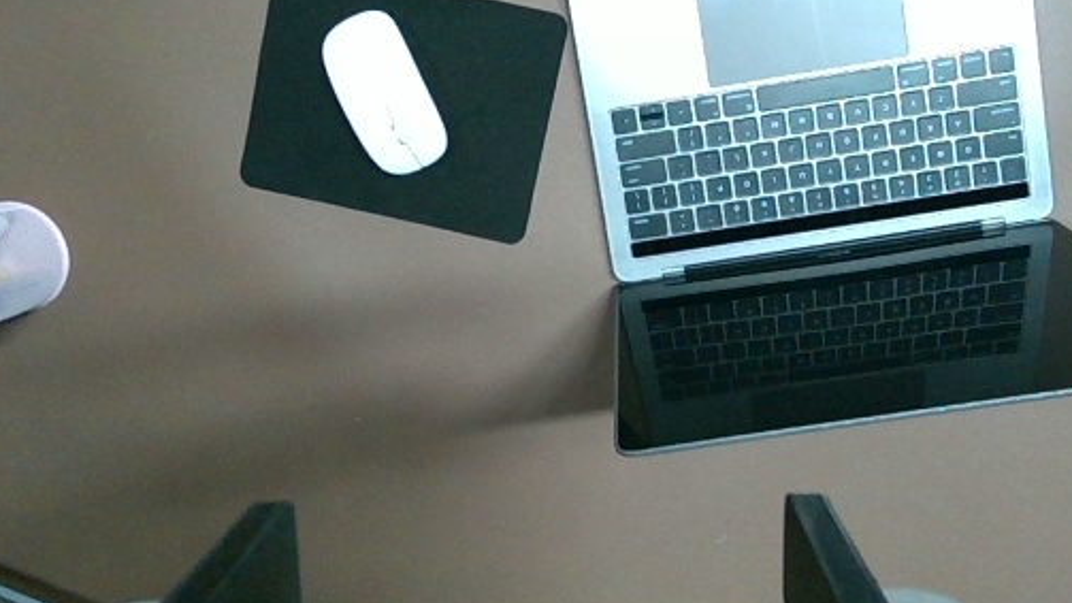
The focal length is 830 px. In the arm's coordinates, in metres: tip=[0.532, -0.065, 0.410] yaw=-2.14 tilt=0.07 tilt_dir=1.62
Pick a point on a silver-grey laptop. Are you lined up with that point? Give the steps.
Silver-grey laptop: pixel (819, 94)
Going straight down, the gripper lands at: (616, 218)
Gap right in the image: about 0.137 m
Gap up in the image: about 0.082 m
Image right, in the arm's axes = (cos(yaw), sin(yaw)) = (cos(-2.14), sin(-2.14)) = (-0.539, -0.842)
Image up, in the arm's axes = (-sin(yaw), cos(yaw)) = (0.842, -0.539)
Move = gap right * image right + gap up * image up = 0.137 * (-0.539, -0.842) + 0.082 * (0.842, -0.539) = (-0.005, -0.160) m
Goal = tip + move = (0.532, -0.065) + (-0.005, -0.160) = (0.527, -0.225) m
Distance to move = sqrt((-0.005)^2 + (-0.160)^2) = 0.160 m
Lined up (within 0.02 m)? 0.160 >= 0.02, so no
